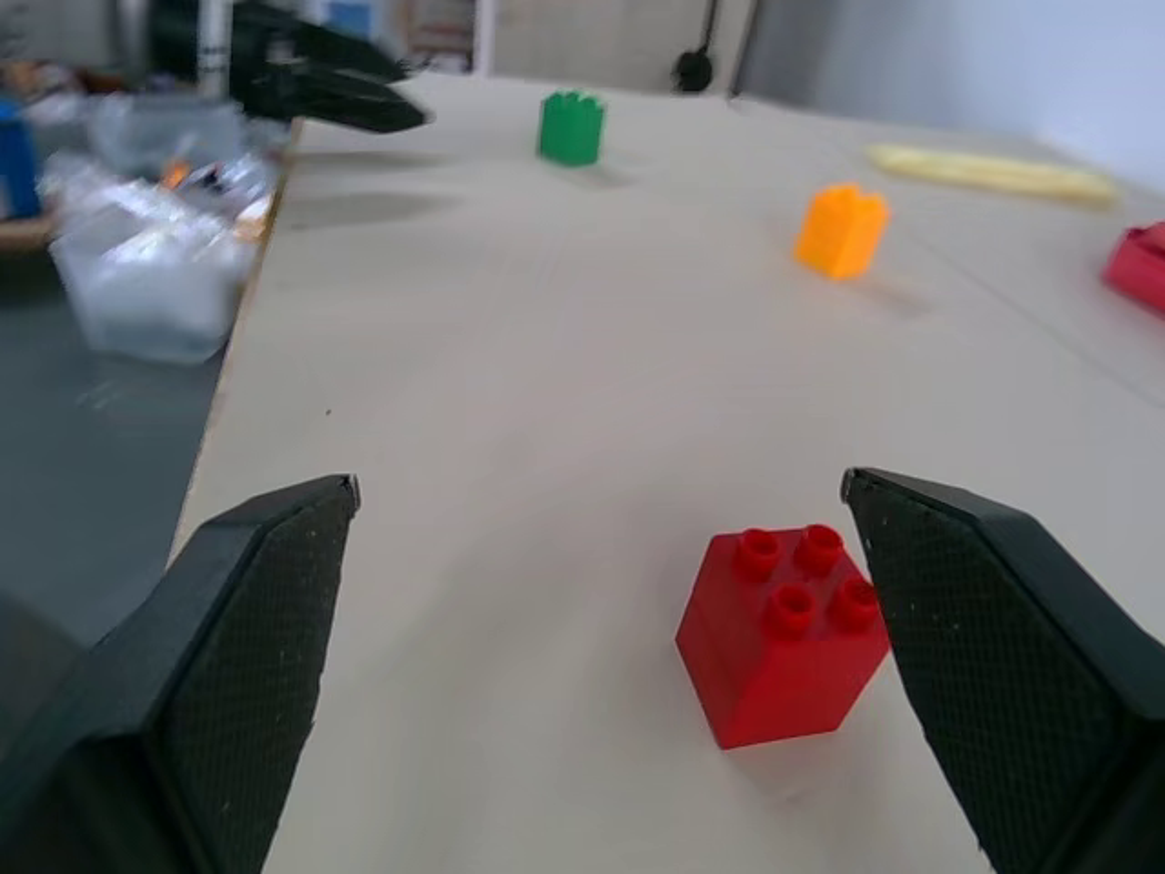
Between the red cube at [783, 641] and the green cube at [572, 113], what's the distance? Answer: 41.3 centimeters
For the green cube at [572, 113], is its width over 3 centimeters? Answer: Yes
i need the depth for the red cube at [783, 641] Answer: 14.1 centimeters
